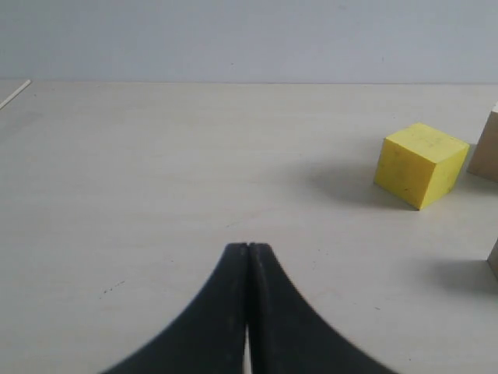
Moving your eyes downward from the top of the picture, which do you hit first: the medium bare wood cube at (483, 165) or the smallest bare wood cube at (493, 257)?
the medium bare wood cube
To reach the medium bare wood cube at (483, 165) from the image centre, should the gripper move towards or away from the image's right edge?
towards
